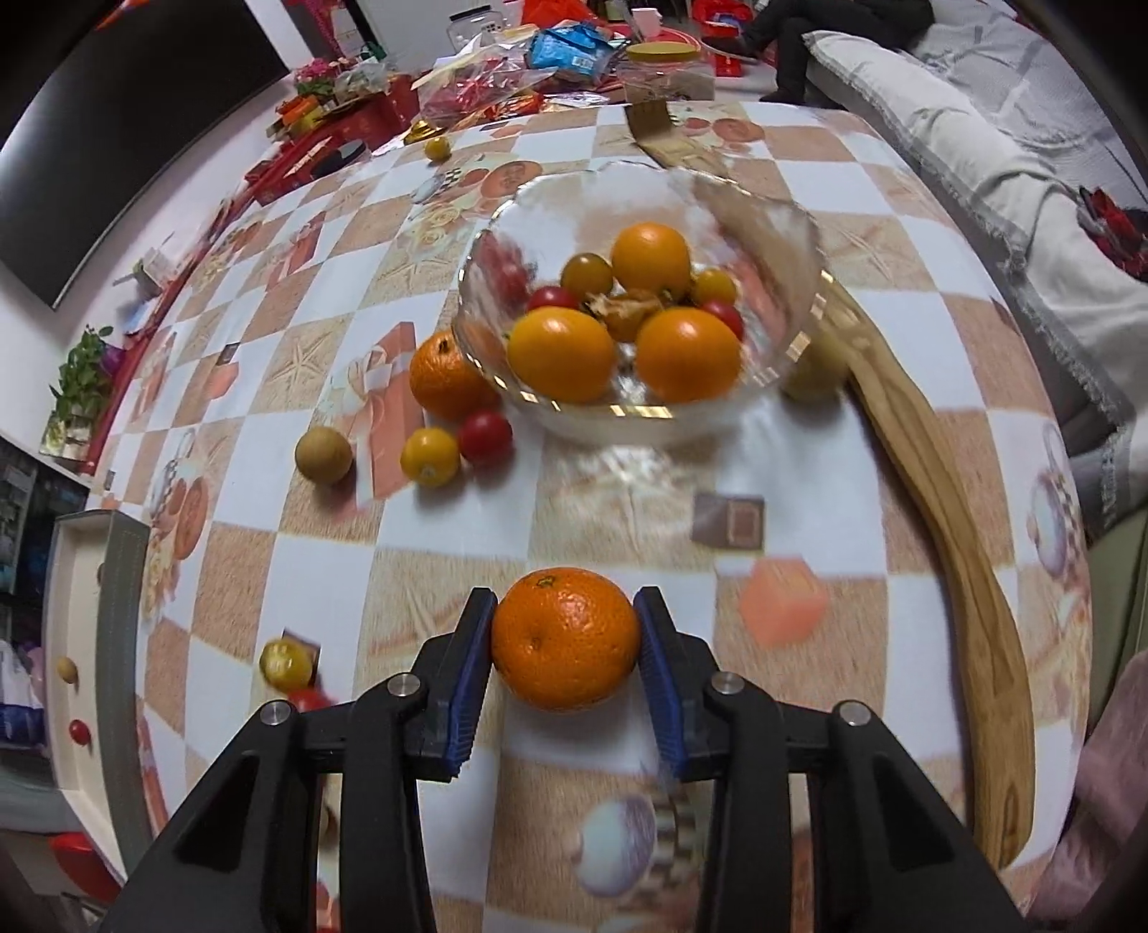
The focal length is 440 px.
Input: checking depth order, the red cherry tomato at (x=484, y=435) or the orange at (x=564, y=629) nearer the camera?
Output: The orange.
Input: What's the grasp width for the red cherry tomato at (x=484, y=435)? No need to be exact. Spell it out.
Output: Two centimetres.
